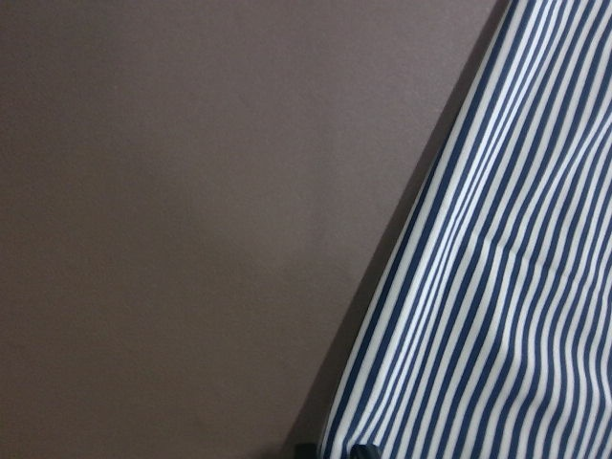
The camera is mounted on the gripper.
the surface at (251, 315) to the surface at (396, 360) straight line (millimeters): 57
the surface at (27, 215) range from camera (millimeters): 139
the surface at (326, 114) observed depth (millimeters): 163
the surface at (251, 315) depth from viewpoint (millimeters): 157
